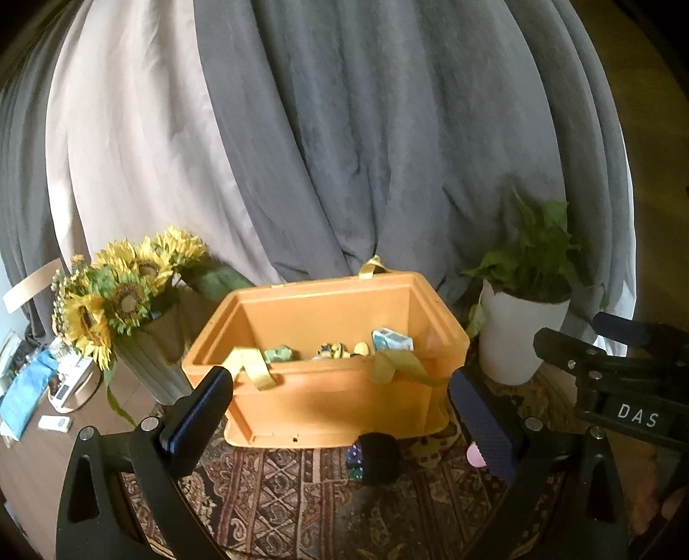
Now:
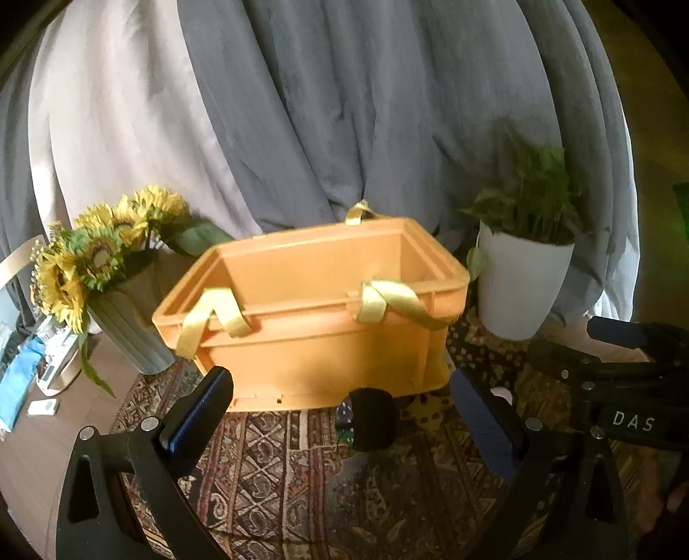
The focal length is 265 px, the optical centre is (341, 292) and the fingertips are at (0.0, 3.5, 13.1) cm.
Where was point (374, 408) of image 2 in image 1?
[380, 450]
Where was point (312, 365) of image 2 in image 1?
[325, 410]
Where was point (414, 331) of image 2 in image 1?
[418, 386]
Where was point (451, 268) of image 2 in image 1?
[454, 333]
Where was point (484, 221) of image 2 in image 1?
[487, 280]
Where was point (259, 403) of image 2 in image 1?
[277, 441]
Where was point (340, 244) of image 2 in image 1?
[353, 297]
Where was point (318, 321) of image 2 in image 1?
[334, 378]
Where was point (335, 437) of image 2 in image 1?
[345, 473]
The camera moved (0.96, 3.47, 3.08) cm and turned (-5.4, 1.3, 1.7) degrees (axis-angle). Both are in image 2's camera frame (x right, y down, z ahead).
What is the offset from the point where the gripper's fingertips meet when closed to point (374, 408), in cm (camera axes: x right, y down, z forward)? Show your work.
Same point in image 1: (380, 450)
Lens distortion: too large to triangulate
Depth ≈ 20.9 cm
Right of the camera ≈ 2.8 cm
Down from the camera ≈ 9.8 cm
Offset = (right, down, depth) - fingertips = (2.8, 9.8, 20.9) - (0.0, 3.5, 13.1) = (2.8, 6.3, 7.8) cm
Would the fingertips close on that exact spot? no
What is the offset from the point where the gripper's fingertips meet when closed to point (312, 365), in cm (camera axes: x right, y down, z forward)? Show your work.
Same point in image 1: (325, 410)
Lens distortion: too large to triangulate
Depth ≈ 25.2 cm
Right of the camera ≈ -2.9 cm
Down from the camera ≈ 7.1 cm
Offset = (right, down, depth) - fingertips = (-2.9, 7.1, 25.2) - (0.0, 3.5, 13.1) = (-2.9, 3.6, 12.1) cm
Would the fingertips close on that exact spot? no
